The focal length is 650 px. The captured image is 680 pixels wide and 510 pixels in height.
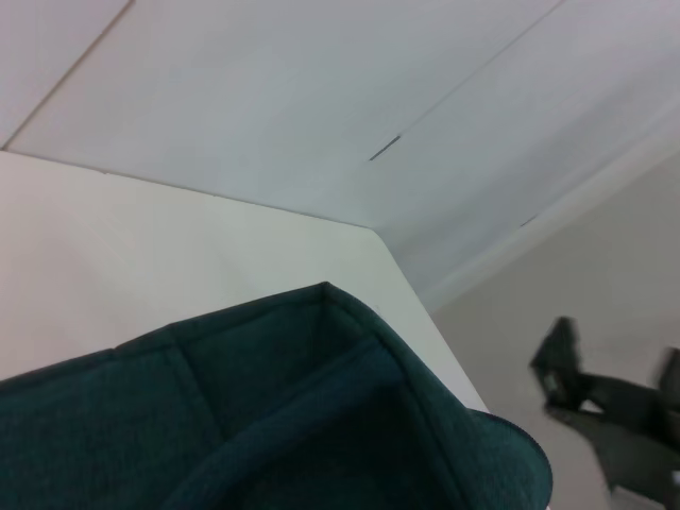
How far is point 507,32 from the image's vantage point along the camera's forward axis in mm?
599

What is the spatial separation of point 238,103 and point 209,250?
12.6cm

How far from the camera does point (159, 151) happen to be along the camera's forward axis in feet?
1.662

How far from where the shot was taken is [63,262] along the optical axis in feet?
1.326

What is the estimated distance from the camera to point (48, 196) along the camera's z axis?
0.432 metres

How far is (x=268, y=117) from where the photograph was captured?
0.534 meters

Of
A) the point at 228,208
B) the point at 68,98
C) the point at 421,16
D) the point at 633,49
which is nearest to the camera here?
the point at 68,98

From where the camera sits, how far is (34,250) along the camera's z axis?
1.288ft

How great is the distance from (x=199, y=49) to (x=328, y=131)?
0.648 ft

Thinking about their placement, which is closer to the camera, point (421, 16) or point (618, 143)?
point (421, 16)

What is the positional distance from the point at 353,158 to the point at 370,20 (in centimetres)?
20.7

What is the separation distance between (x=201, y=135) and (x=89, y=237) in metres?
0.127

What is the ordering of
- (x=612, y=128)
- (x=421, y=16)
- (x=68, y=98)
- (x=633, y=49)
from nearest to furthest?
(x=68, y=98), (x=421, y=16), (x=633, y=49), (x=612, y=128)

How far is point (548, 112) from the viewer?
2.714 ft

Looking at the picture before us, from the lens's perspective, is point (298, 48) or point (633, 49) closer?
point (298, 48)

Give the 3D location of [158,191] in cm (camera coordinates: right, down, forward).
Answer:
(-14.5, -5.5, 54.0)

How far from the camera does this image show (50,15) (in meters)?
0.349

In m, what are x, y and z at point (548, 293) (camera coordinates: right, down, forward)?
(0.503, 0.084, 1.522)

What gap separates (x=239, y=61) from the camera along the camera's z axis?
1.489 ft

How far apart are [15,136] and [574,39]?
1.785ft

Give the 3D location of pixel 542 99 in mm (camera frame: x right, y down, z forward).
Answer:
(250, -190, 781)

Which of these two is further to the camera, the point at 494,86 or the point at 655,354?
the point at 655,354

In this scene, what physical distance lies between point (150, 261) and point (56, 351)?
0.125m
